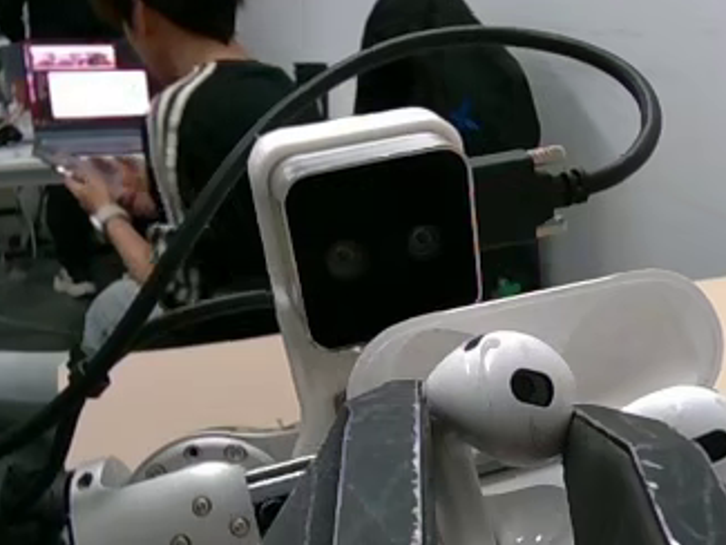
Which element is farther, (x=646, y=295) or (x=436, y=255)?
(x=436, y=255)

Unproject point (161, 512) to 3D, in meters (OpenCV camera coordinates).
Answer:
(-0.055, 0.066, 0.239)

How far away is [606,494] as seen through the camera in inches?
3.09

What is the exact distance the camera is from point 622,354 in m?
0.127

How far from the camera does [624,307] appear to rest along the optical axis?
0.126 m

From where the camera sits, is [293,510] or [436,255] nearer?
[293,510]

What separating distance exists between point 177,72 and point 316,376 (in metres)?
1.070

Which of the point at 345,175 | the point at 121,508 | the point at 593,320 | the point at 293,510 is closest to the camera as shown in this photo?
the point at 293,510

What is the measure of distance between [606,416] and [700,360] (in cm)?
4.8

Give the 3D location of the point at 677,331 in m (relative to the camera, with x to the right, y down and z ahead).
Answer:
(0.047, 0.009, 0.128)

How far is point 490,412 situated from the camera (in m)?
0.096

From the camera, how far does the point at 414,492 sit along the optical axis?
0.069 metres

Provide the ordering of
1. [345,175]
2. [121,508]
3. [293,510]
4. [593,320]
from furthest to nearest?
[121,508] > [345,175] > [593,320] > [293,510]

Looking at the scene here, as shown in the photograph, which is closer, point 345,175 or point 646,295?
point 646,295

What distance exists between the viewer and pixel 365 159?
0.621ft

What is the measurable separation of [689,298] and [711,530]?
0.225ft

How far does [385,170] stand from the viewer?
0.191 metres

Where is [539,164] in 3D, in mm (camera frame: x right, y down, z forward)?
(43, -26, 217)

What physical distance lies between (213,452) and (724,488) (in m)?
0.204

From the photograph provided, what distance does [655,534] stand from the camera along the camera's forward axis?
0.065 meters

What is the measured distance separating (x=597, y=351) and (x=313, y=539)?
7.2 centimetres

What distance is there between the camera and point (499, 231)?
215 mm

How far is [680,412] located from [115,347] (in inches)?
5.68
